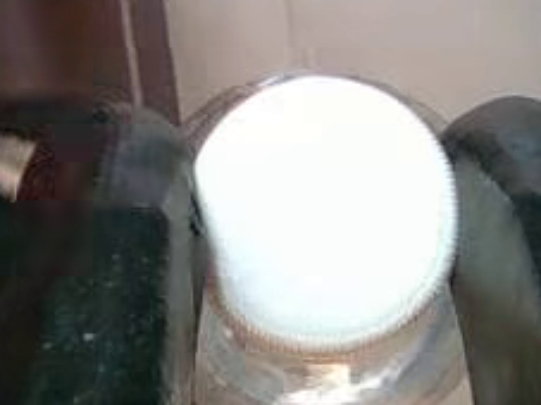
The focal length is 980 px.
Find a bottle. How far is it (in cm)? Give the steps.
Position in the image: (327, 241)
Opposite edges: (209, 259), (455, 253)
Size in pixels = sqrt((455 - 209)**2 + (259 - 253)**2) = 246 px
Real size ~ 2.3 cm
Depth = focal length * real size / size in pixels = 980 * 2.3 / 246 = 9.2 cm
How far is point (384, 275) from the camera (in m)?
0.089
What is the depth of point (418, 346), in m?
0.097
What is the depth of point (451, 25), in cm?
64.0
